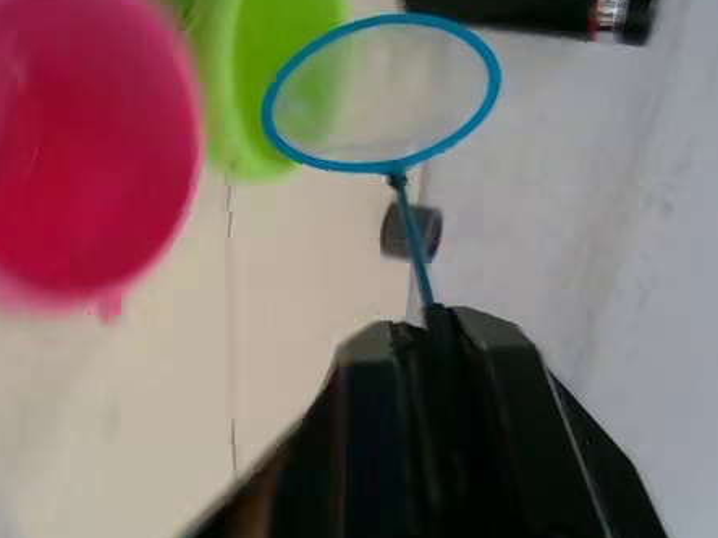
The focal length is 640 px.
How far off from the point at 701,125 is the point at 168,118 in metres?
0.567

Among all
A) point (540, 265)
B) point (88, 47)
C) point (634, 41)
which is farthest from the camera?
point (540, 265)

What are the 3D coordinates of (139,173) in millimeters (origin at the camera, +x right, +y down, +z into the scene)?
(-75, -33, 223)

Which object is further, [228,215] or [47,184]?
[228,215]

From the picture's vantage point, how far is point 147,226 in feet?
0.729

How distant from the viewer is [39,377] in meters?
0.277

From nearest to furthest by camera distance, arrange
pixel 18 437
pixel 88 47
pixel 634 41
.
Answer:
pixel 88 47 < pixel 18 437 < pixel 634 41

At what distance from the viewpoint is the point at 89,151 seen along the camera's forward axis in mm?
224

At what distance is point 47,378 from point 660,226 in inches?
23.47

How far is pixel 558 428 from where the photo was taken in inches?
2.50

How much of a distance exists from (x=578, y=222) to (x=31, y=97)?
586 millimetres

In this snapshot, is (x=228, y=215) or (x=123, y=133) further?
(x=228, y=215)

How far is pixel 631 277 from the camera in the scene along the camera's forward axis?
68.3cm

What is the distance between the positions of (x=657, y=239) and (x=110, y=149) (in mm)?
594

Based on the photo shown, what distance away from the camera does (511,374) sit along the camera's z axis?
6.8 cm

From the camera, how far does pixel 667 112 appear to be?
0.617m

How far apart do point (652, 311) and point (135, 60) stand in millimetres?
635

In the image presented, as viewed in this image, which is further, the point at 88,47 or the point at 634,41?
the point at 634,41

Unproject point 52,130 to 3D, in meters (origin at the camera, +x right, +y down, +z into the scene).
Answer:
(-0.105, -0.047, 0.222)

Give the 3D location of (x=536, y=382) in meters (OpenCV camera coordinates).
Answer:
(0.019, 0.012, 0.068)

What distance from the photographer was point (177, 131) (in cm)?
21.4

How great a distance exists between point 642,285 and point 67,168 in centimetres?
61.8

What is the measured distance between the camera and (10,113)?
21.2 centimetres
